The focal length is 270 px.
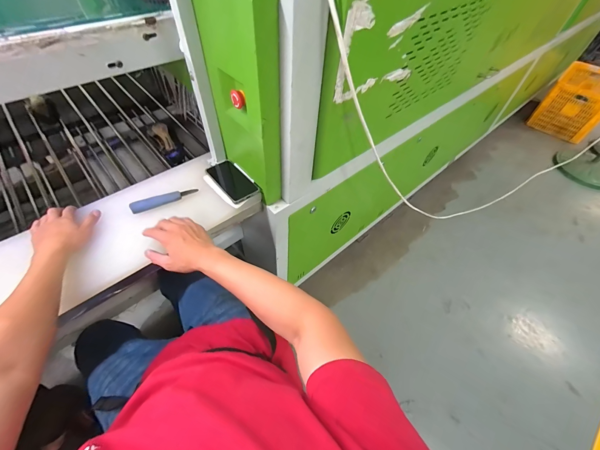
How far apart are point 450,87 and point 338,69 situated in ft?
1.895

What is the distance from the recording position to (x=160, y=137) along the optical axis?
861 mm

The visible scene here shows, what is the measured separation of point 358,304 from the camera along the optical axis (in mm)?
1296

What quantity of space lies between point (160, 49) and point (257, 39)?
29.3cm

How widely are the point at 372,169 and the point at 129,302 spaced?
96.7cm

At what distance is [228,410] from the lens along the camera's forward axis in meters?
0.275

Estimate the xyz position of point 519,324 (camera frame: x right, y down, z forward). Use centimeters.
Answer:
(101.0, 46.0, 123.0)

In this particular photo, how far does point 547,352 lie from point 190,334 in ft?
4.891

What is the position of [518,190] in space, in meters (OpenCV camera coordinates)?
(1.224, -0.190, 1.497)

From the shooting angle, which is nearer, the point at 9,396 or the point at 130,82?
the point at 9,396

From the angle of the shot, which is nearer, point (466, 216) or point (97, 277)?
point (97, 277)

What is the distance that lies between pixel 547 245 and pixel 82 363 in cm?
198.3

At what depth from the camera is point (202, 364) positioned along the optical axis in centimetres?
39.2

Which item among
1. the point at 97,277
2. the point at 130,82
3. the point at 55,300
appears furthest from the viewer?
the point at 130,82

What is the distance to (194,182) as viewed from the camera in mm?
706

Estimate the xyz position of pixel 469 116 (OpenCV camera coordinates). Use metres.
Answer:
(0.840, -0.539, 1.326)

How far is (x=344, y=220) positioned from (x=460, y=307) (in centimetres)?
79.4

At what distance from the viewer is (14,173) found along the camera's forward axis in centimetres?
114.7

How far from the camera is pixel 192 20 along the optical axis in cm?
50.8

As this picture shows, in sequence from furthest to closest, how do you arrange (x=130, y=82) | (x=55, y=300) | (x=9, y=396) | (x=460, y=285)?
(x=460, y=285) → (x=130, y=82) → (x=55, y=300) → (x=9, y=396)

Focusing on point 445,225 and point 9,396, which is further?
point 445,225

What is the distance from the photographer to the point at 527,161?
223.0 centimetres

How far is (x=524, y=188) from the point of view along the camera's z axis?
148.9cm
